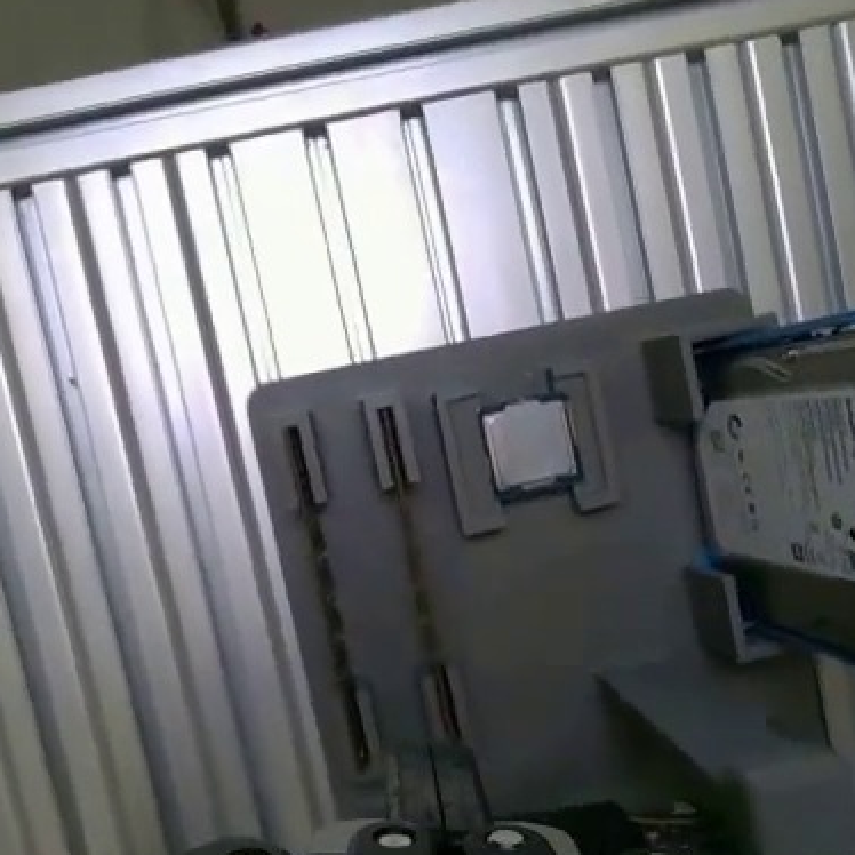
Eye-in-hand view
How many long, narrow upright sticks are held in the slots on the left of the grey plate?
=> Two
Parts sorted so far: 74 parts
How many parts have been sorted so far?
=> 74 parts have been sorted so far.
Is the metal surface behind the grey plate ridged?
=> Yes, it has long raised ridges and grooves.
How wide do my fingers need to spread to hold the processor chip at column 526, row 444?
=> 3.3 cm
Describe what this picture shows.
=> A grey fixture holding computer parts sits on a ridged silvery metal surface, with part of a gripper at the bottom edge.
